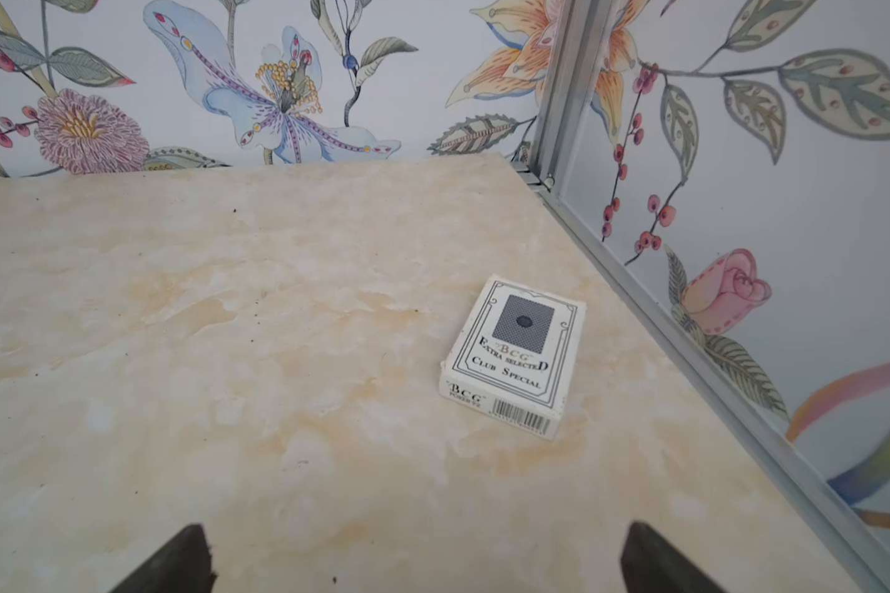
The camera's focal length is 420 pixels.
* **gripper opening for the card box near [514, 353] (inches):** 2.6
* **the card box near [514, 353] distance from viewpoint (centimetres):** 23.8
